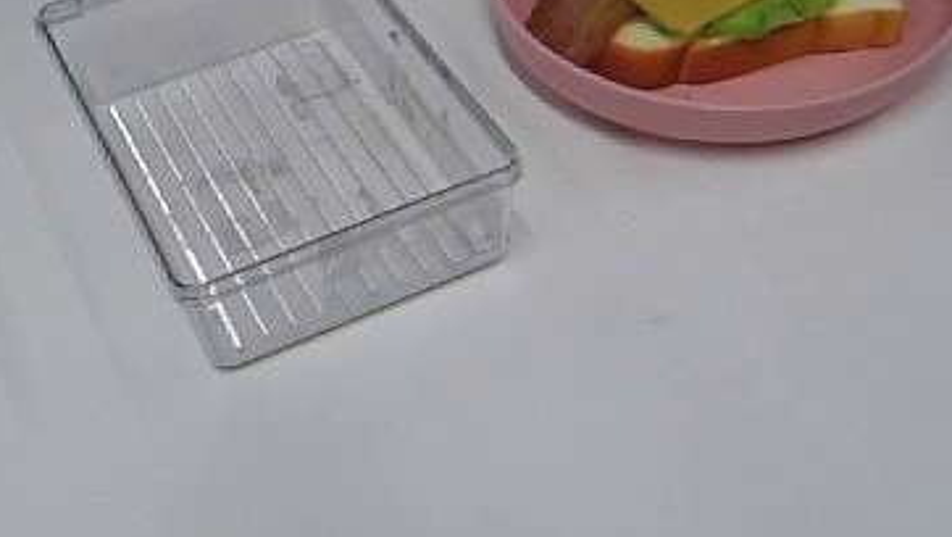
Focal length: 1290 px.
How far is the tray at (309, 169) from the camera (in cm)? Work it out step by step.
True size ≈ 13.8 cm
Opposite edges: (131, 202), (432, 52)
Size in the image = sqrt((432 - 131)^2 + (202 - 52)^2) = 336 px
Distance = focal length * true size / size in the image = 1290 * 13.8 / 336 = 53.0 cm
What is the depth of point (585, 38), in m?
0.551
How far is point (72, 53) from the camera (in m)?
0.553
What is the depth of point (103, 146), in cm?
50.0
